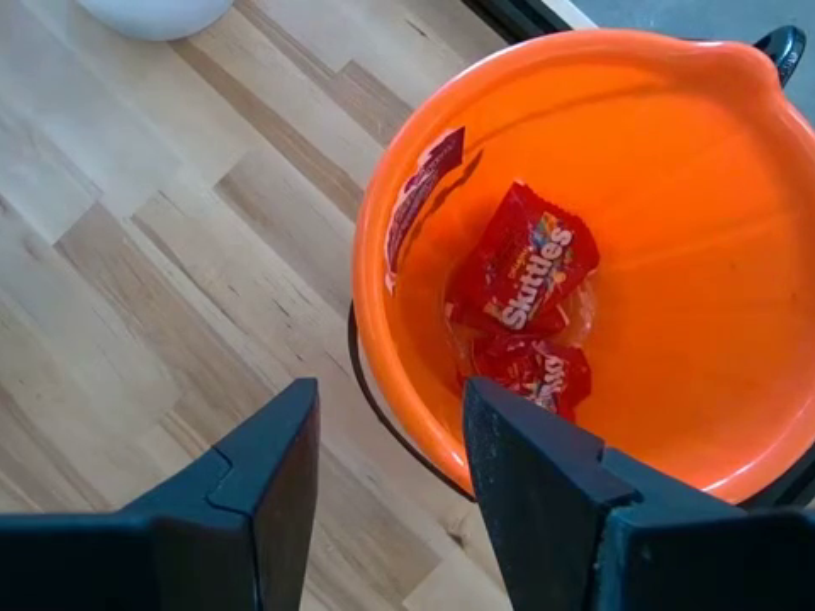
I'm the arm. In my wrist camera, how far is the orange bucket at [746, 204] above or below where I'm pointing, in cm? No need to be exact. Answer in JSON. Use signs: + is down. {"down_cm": -2}
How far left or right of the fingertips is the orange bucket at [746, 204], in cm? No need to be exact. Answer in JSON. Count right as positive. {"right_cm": 14}
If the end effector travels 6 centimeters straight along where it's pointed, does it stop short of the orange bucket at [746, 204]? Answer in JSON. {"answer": true}
